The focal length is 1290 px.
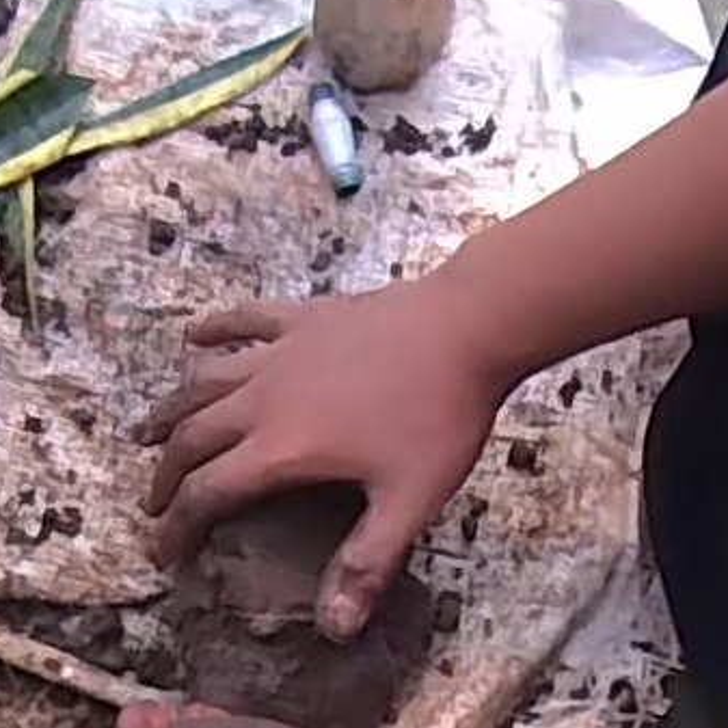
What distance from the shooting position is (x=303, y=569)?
49.5 centimetres

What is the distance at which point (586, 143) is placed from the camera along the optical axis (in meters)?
0.67

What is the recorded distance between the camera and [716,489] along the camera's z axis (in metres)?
0.55

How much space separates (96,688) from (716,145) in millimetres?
325

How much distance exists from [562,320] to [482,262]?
0.04 meters

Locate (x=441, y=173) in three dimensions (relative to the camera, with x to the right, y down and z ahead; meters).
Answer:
(0.038, -0.095, 0.655)

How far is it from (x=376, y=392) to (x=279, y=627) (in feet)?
0.34

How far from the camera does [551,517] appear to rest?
1.886 ft

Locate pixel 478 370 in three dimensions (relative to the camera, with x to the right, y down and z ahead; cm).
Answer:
(4.0, 0.3, 45.8)

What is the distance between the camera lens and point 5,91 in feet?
2.02

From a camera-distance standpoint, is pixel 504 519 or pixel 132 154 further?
pixel 132 154

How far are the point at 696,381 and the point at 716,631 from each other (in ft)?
0.39

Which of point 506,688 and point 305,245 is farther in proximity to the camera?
point 305,245

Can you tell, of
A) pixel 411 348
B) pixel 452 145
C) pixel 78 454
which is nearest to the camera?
pixel 411 348

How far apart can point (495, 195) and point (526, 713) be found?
0.26 meters

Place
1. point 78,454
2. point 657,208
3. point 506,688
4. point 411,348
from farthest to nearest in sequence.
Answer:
point 78,454, point 506,688, point 411,348, point 657,208

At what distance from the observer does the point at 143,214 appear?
2.054 feet

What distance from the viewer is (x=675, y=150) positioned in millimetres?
411

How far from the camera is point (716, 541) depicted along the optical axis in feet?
1.79

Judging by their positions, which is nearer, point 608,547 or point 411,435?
point 411,435

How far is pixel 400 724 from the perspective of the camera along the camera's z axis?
53.1 centimetres

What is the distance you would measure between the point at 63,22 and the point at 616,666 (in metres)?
0.42

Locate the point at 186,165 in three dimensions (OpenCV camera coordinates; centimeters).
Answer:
(-8.9, -9.9, 64.8)
